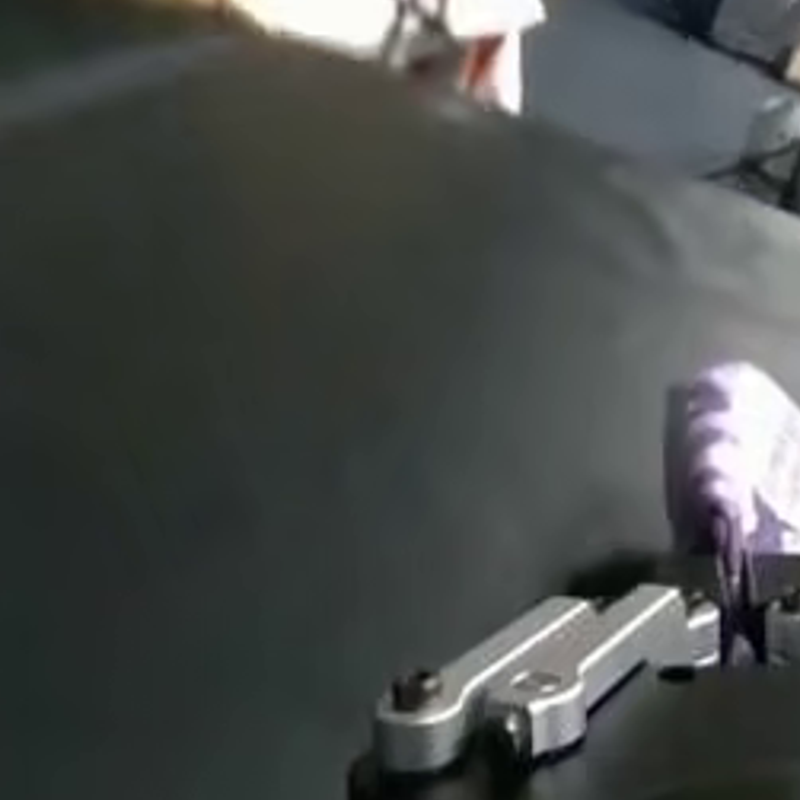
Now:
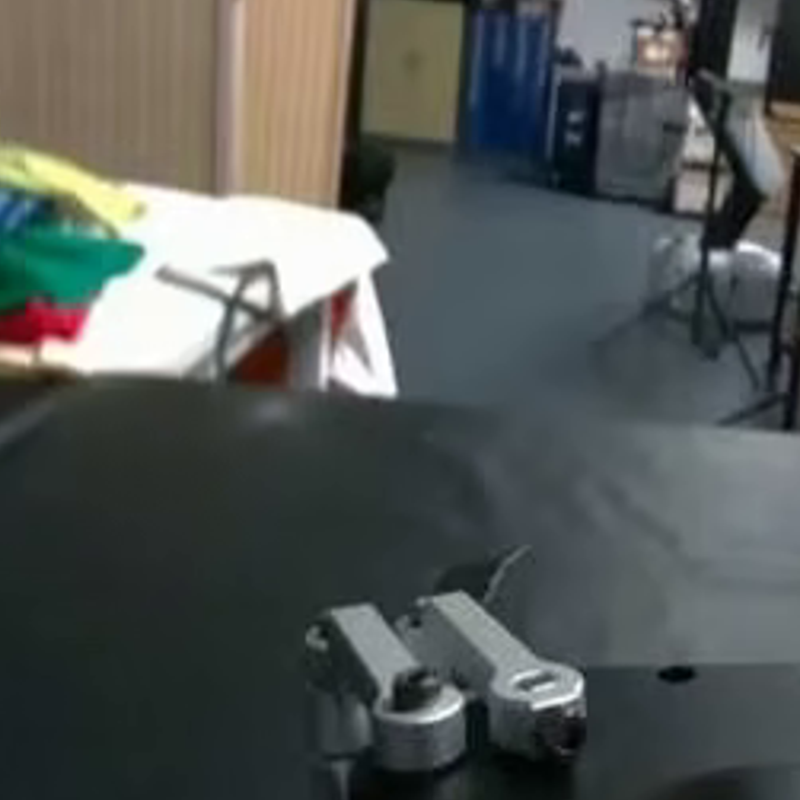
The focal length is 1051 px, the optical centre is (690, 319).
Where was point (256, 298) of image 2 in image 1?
[428, 6]
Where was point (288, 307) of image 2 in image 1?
[455, 29]
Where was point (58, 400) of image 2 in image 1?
[236, 41]
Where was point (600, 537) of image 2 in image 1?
[790, 318]
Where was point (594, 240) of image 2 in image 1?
[699, 85]
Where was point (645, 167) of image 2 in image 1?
[768, 25]
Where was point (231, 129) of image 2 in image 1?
out of view
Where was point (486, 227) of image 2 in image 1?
[596, 45]
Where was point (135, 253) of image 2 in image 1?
out of view
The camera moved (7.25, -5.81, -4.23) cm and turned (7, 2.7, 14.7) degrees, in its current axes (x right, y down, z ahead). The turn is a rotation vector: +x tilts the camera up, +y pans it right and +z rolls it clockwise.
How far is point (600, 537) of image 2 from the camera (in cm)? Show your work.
Same point in image 1: (790, 318)
Lens distortion: small
With the camera's turn undone = (790, 318) rotated by (-7, -2.7, -14.7) degrees = (754, 426)
Shift in x = 754 - 600 = 154 px
Pixels from centre = 754 - 690 = 64 px
Depth = (focal length · move right - pixels from centre · move ahead) / shift = (1051 · 7.25 - 64 · (-4.23)) / 154 = (7619.75 - (-270.72)) / 154 = 7890.47 / 154 = 51.2 cm
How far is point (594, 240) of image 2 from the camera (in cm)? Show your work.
Same point in image 1: (699, 85)
Lens distortion: small
With the camera's turn undone = (699, 85) rotated by (-7, -2.7, -14.7) degrees = (608, 227)
Shift in x = 608 - 594 = 14 px
Pixels from centre = 608 - 690 = -82 px
Depth = (focal length · move right - pixels from centre · move ahead) / shift = (1051 · 7.25 - (-82) · (-4.23)) / 14 = (7619.75 - 346.86) / 14 = 7272.89 / 14 = 519.5 cm
